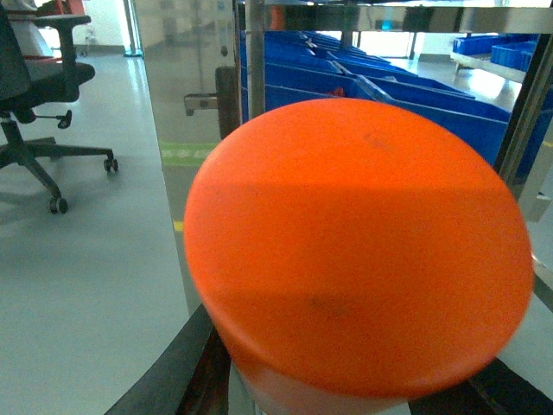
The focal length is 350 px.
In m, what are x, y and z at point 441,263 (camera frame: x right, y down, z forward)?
(0.028, 0.009, 0.061)

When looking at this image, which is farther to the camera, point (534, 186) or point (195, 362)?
point (534, 186)

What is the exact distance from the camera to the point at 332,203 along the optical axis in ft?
0.212

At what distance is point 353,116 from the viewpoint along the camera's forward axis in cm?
7.7

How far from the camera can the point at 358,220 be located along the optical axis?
0.207 feet

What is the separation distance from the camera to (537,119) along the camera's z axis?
699 mm

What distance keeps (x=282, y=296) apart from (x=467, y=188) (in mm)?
41

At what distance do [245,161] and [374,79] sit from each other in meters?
1.109

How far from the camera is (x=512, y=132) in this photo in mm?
753

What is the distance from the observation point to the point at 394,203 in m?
0.064

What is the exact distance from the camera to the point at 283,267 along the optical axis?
0.062 m

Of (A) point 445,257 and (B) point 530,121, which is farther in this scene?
(B) point 530,121

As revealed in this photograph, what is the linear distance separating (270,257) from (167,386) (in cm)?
2.9

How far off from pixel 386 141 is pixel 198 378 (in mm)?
60

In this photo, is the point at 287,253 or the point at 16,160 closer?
the point at 287,253

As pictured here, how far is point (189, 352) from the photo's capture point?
68mm

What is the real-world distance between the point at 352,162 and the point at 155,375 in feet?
0.182

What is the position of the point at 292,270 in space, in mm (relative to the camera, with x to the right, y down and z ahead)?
(2, 10, 62)

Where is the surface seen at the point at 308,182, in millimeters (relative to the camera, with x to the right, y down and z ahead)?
(5, -6, 67)

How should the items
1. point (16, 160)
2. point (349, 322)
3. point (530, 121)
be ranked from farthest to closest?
1. point (16, 160)
2. point (530, 121)
3. point (349, 322)

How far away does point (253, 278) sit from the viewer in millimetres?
62

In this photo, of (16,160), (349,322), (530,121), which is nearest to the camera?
(349,322)
